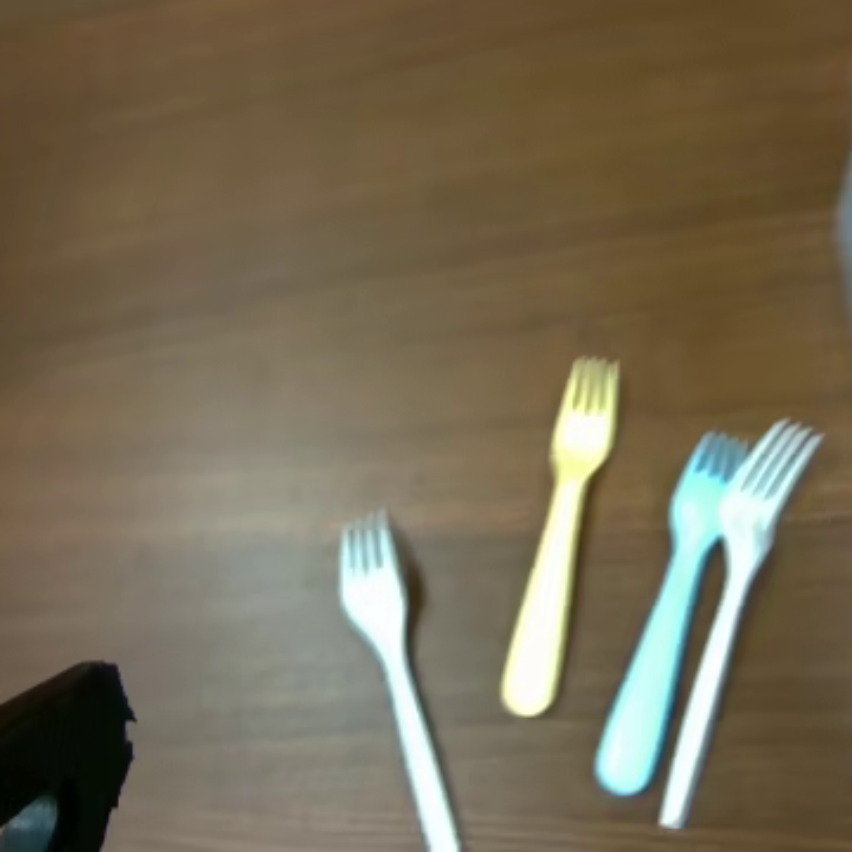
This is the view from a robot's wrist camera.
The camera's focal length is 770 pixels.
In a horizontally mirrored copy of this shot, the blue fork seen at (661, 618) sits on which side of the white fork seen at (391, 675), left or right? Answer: left
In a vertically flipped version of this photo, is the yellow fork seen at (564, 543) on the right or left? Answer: right
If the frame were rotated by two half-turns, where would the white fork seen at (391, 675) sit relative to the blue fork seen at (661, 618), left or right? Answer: left
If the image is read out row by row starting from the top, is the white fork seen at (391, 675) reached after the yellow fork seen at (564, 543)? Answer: yes
